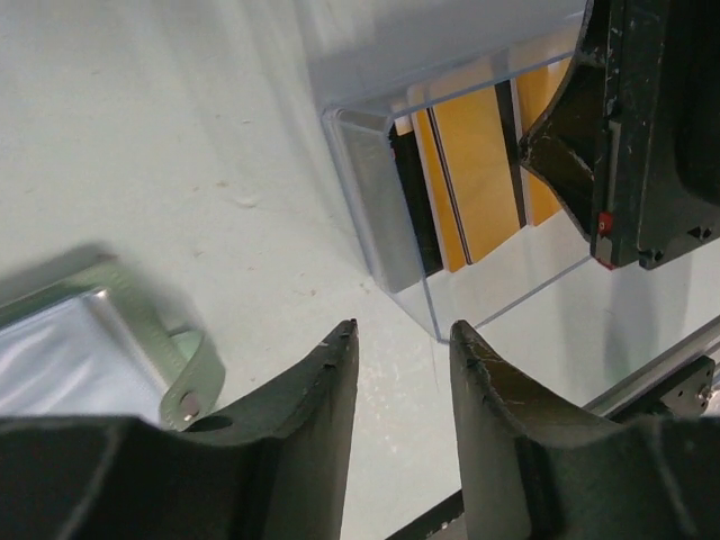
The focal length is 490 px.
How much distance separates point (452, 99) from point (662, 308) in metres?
0.289

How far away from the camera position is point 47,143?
17.1 cm

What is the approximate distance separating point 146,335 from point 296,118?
0.346ft

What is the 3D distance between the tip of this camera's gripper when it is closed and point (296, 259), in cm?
8.8

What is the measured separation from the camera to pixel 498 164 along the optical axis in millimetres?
219

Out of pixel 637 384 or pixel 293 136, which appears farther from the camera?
pixel 637 384

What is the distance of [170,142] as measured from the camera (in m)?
0.185

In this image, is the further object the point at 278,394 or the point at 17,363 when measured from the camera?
the point at 17,363

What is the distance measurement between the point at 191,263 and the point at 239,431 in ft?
0.480

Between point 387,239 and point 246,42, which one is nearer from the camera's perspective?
point 246,42

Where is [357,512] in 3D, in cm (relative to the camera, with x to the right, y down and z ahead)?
(-0.1, 14.9, 29.8)

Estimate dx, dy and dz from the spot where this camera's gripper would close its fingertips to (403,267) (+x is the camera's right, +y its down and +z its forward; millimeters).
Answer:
(9, -21, 95)

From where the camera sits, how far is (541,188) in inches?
9.28

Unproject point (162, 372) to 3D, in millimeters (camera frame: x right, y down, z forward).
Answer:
(-81, 43, 208)

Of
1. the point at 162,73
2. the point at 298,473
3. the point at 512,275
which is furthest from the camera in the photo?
the point at 512,275

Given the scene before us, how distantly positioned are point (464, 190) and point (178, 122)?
11.9cm

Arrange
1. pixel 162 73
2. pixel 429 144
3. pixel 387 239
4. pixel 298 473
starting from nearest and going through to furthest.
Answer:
1. pixel 298 473
2. pixel 162 73
3. pixel 429 144
4. pixel 387 239

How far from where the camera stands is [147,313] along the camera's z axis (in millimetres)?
201

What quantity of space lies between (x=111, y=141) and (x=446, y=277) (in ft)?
0.543

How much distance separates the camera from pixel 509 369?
3.95 inches

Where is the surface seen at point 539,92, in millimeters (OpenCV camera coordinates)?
(82, -81, 214)

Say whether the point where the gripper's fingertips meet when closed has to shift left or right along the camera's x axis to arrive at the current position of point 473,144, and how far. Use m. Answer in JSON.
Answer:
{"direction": "right", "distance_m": 0.037}

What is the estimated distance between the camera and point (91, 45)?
0.544 feet

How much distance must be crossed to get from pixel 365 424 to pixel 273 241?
12.4cm

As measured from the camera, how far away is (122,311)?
0.192 m

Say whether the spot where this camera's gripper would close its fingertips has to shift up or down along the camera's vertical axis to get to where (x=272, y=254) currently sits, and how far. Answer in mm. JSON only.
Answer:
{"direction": "up", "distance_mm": 26}

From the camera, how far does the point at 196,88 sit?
7.17 inches
